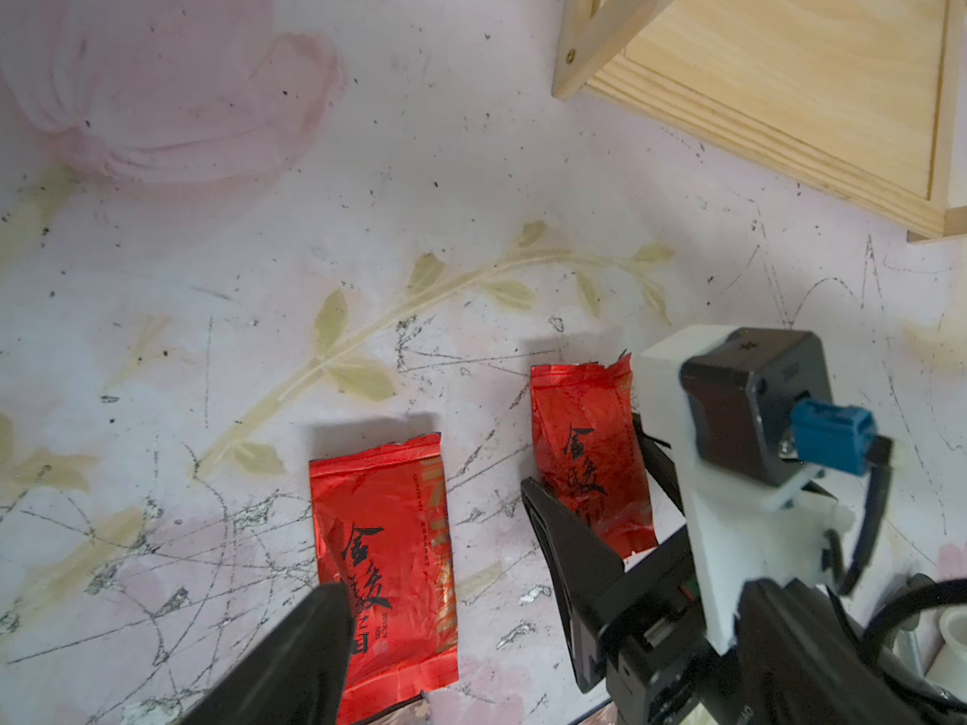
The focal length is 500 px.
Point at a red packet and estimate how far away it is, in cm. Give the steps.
Pixel: (379, 490)
Opposite edges: (374, 449), (397, 703)
Size in pixels = sqrt((397 - 374)^2 + (703 - 449)^2) = 255 px
Physical size: about 10.2 cm
Depth = focal length * physical size / size in pixels = 500 * 10.2 / 255 = 20.0 cm
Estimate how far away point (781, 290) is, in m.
0.32
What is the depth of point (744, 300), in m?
0.31
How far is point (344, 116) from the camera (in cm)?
21.5
